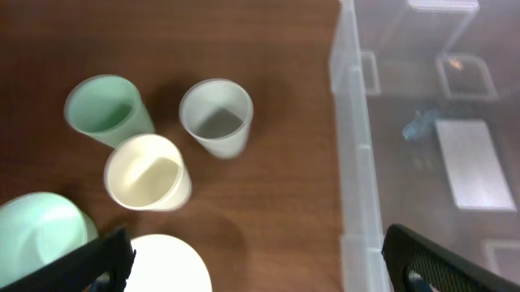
**Is the pale green cup located on the left relative to the gripper in this image? Answer yes or no.**
Yes

**Along the gripper's pointing direction, how far is the fingertip plane from the pale green cup? I need it in mm. Use a full sentence.**
Along the gripper's pointing direction, the pale green cup lies ahead of the fingertips by 256 millimeters.

